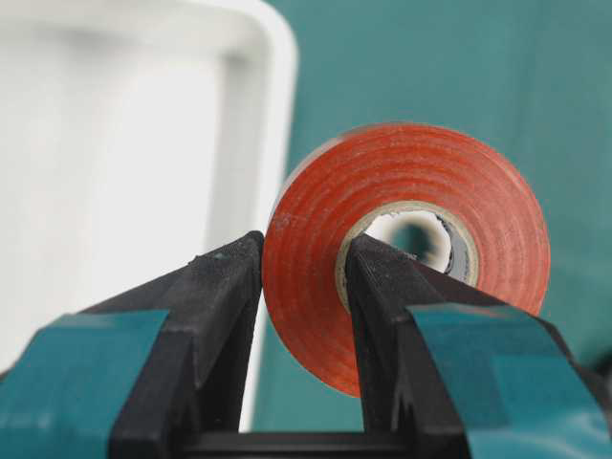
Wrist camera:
Q: Compute the depth of the point at (556, 405) in camera coordinates. I need it in inches.
A: 2.9 inches
Q: What margin of depth does the point at (551, 184) have over the point at (248, 250)? I need it in inches.
A: 9.3 inches
Q: camera to the point at (285, 251) distance pls
I need it in inches.
A: 5.8 inches
